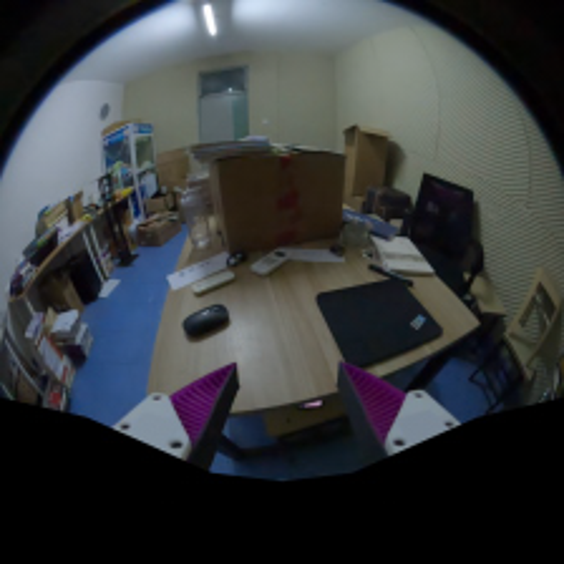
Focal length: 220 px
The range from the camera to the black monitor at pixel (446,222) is 117.4 centimeters.
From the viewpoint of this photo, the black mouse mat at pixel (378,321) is 43.5 centimeters away.
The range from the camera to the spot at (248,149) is 54.2 centimeters.
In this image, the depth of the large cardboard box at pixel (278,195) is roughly 61.5 centimeters.
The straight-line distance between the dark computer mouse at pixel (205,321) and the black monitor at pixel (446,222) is 158.5 centimeters.
